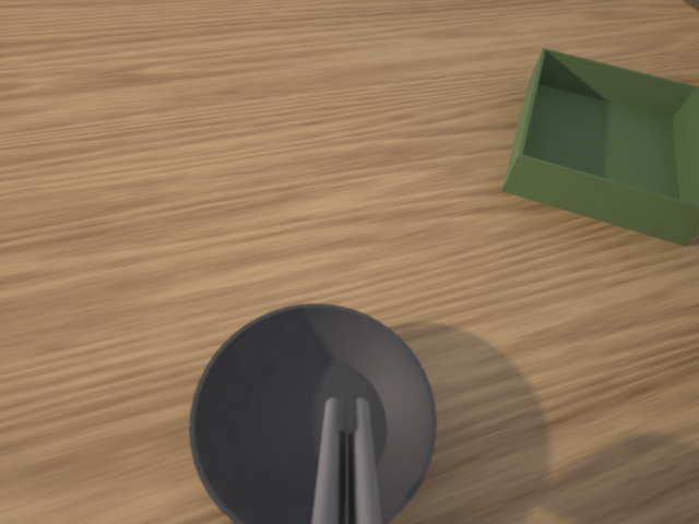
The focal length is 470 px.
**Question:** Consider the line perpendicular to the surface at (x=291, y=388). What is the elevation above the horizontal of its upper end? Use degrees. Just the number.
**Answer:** 90

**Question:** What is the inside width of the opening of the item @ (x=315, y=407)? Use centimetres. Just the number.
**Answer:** 7

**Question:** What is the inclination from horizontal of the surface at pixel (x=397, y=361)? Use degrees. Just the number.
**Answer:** 56

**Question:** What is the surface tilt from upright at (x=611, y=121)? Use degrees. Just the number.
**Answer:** 90

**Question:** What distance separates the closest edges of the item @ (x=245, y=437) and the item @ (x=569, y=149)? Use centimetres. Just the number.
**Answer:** 10

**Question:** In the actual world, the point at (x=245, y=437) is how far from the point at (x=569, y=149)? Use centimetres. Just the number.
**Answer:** 20

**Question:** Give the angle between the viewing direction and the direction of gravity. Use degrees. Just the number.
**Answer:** 37

